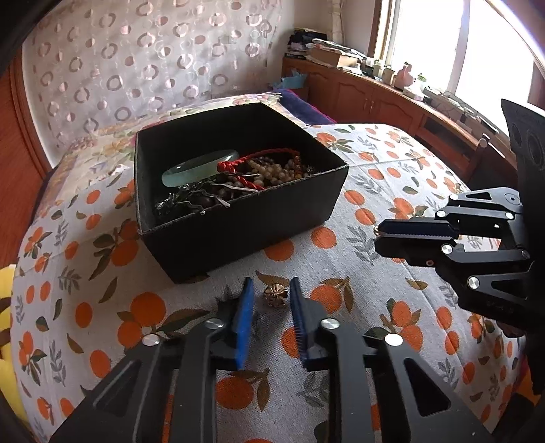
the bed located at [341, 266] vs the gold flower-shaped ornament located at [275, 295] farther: bed
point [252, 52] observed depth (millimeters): 1403
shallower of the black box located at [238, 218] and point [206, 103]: black box located at [238, 218]
